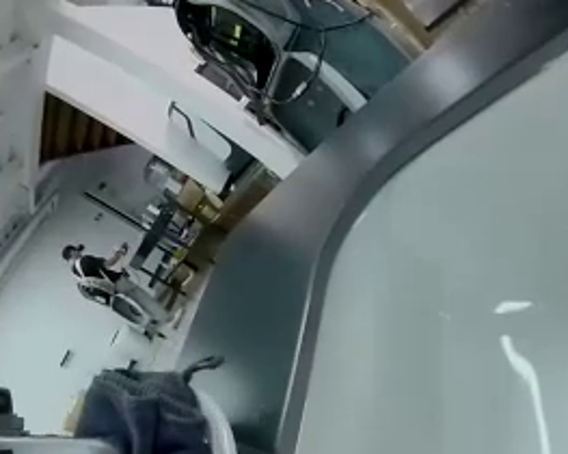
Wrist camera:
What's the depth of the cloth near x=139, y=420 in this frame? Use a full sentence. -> The picture puts the cloth near x=139, y=420 at a depth of 0.12 m.
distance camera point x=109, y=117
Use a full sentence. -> Relative to the camera, point x=109, y=117 sits at a depth of 3.18 m.
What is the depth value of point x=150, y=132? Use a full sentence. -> The picture puts point x=150, y=132 at a depth of 3.39 m.
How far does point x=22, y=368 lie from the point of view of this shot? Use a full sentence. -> Point x=22, y=368 lies at roughly 3.11 m from the camera.
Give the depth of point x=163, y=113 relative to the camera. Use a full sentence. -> In camera coordinates, point x=163, y=113 has a depth of 3.47 m.
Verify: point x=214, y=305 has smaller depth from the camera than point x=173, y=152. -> yes
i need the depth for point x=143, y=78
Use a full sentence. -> The depth of point x=143, y=78 is 2.62 m.
